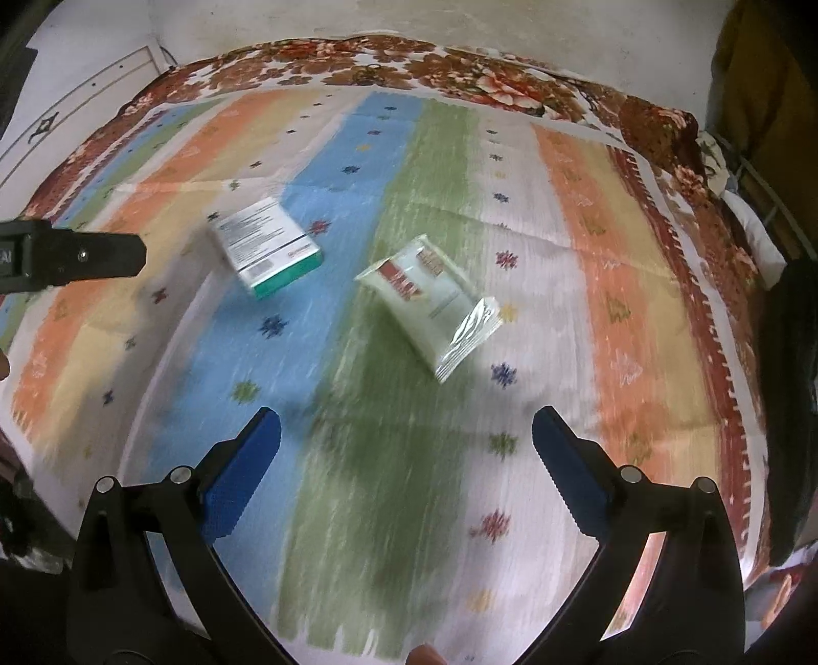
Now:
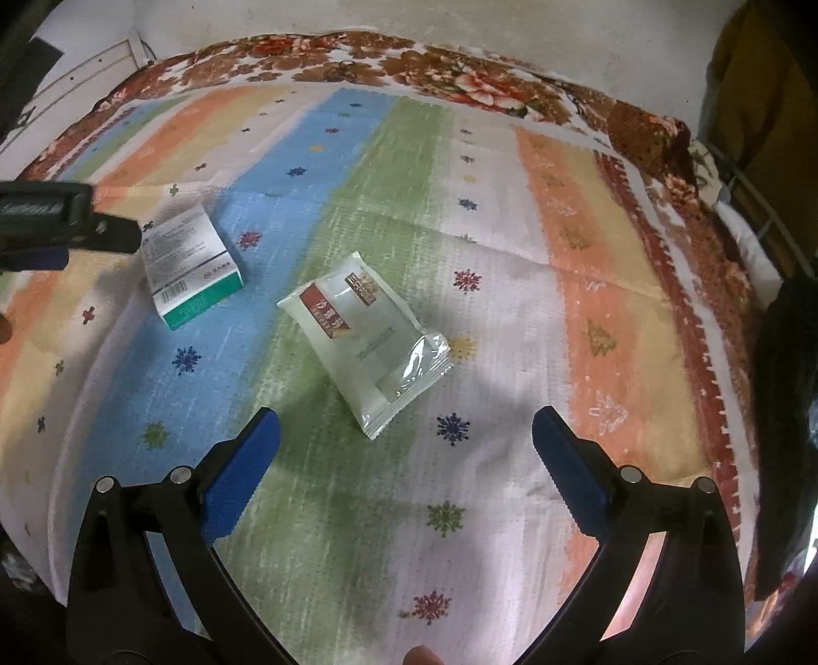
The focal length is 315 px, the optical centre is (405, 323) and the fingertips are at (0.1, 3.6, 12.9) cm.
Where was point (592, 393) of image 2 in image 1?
[612, 351]
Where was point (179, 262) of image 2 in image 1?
[261, 244]
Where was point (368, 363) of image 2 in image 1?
[437, 321]
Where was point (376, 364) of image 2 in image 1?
[443, 322]
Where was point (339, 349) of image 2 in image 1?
[414, 310]
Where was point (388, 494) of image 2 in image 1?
[457, 426]
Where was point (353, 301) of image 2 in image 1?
[424, 272]
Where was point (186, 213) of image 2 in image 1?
[259, 203]
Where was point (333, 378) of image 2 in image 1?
[410, 333]
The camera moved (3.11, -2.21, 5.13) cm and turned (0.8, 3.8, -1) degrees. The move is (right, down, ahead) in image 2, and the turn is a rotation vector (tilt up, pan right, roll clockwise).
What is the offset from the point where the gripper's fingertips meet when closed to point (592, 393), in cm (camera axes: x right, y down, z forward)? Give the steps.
Match in image 1: (612, 351)
Lens distortion: too large to triangulate
Depth by eye ≈ 21.6 cm
Right of the camera ≈ 15.0 cm
Down from the camera ≈ 5.6 cm
Offset = (right, down, depth) − fingertips = (15.0, 5.6, 21.6) − (0.1, 3.6, 12.9) = (14.9, 2.0, 8.7) cm
Between the fingers? no
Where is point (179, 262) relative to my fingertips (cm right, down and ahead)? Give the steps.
Match in image 1: (261, 244)
Lens distortion: too large to triangulate
Depth by eye ≈ 19.4 cm
Right of the camera ≈ -17.6 cm
Down from the camera ≈ -4.7 cm
Offset = (right, down, depth) − fingertips = (-17.6, -4.7, 19.4) − (0.1, 3.6, 12.9) = (-17.7, -8.3, 6.5) cm
Between the fingers? no
